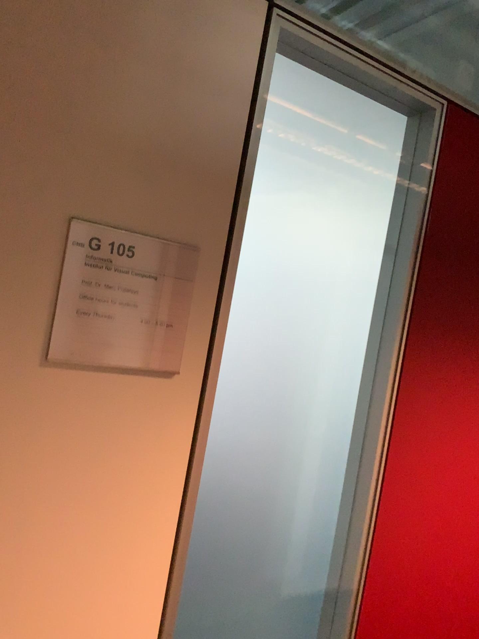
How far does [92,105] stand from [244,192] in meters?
0.29

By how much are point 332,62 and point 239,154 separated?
30cm

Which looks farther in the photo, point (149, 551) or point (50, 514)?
point (149, 551)

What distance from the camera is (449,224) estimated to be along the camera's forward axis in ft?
4.02

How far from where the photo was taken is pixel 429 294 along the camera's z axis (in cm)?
121

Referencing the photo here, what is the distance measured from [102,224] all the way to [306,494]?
740 millimetres

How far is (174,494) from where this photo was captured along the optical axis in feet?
3.00

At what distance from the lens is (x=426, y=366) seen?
4.06 ft

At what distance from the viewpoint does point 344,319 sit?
121cm

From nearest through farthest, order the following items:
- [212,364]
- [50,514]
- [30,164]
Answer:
1. [30,164]
2. [50,514]
3. [212,364]

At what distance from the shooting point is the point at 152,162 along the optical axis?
84cm

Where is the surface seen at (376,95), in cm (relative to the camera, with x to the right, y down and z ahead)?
(30, -47, 115)

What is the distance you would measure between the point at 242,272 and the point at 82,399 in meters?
1.68

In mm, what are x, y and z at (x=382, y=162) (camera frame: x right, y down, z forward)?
(331, -347, 1234)

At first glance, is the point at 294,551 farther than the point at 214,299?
Yes

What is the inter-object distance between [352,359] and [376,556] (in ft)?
1.46

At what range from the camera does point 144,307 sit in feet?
2.79

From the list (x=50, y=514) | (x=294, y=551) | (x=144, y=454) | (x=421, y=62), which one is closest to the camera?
(x=50, y=514)

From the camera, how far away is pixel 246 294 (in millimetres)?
2484

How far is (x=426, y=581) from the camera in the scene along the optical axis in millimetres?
1297

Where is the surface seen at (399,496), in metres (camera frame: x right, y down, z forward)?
(0.37, 0.42, 1.22)

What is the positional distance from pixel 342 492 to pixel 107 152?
884mm

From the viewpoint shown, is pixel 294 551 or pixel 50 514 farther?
pixel 294 551
